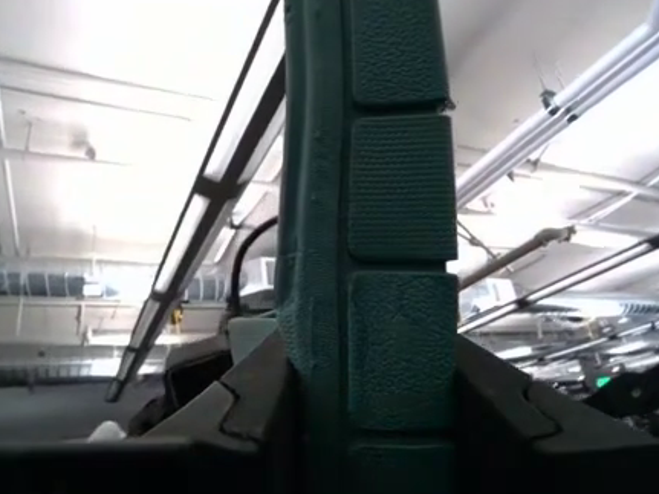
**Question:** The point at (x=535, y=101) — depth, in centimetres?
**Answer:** 304.7 centimetres

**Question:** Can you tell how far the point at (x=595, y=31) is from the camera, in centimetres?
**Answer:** 261.7 centimetres

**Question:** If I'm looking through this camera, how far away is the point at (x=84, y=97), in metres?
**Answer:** 2.636 metres

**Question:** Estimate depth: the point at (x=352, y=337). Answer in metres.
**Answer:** 0.079 metres

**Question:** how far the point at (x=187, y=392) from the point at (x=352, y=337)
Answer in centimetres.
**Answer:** 24.4 centimetres

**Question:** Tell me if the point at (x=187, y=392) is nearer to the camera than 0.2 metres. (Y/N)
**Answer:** N

